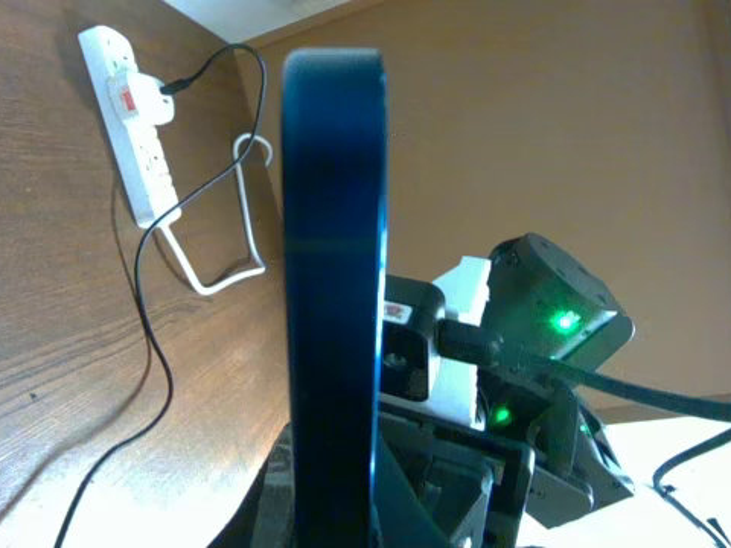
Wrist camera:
Along the viewing direction, how far away is the surface at (61, 213)? Use cm.
=> That's 40.4 centimetres.
Give me the depth of the surface at (419, 215). Use cm.
=> It's about 92.0 centimetres away.
From the camera, how far is the surface at (259, 156)? Use cm.
=> Looks like 91.6 centimetres.
What distance is there between the surface at (143, 396) and the surface at (419, 215)? Use cm.
=> approx 60.1 centimetres
Which is nearer in depth, the surface at (678, 373) or the surface at (381, 465)?
=> The surface at (381, 465) is closer.
Find the distance between the surface at (6, 197) and the camera. Use cm.
=> Estimated at 35.4 centimetres.
Looking at this photo, what's the depth of the surface at (143, 396)? Use cm.
=> 45.5 centimetres, roughly.
